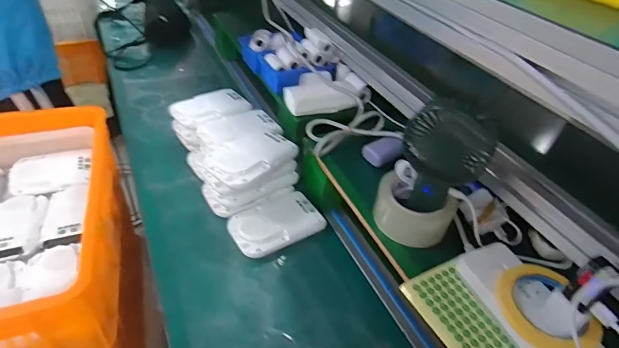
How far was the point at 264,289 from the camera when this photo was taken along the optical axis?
58.6cm

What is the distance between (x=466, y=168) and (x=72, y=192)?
70.6 cm

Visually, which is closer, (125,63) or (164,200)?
(164,200)

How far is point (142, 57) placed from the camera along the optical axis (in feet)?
3.644

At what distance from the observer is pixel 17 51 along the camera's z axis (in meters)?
0.790

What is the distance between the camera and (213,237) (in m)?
0.640

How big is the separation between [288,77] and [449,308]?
20.53 inches

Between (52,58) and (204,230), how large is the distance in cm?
57.3

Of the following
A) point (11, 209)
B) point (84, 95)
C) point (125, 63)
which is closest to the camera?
point (11, 209)

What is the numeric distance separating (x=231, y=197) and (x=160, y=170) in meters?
0.215

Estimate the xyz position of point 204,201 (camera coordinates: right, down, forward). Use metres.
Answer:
(-0.191, 0.051, 0.708)

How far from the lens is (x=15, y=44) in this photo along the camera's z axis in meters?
0.783

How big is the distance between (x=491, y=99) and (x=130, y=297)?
2.996 feet

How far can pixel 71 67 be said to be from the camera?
5.524ft

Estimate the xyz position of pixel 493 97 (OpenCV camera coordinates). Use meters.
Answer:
(0.424, -0.177, 0.894)

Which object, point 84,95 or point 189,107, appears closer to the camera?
point 189,107

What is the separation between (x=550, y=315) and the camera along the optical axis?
405mm

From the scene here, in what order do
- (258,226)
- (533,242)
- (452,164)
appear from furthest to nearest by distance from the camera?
(258,226) → (533,242) → (452,164)

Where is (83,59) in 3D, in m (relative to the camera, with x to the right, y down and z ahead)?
(-0.975, -0.494, 1.673)

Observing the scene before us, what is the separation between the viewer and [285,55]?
2.609 feet

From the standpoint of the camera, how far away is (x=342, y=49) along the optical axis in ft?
2.614

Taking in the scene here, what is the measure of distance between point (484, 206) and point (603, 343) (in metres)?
0.210

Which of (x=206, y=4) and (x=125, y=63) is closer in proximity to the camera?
(x=125, y=63)
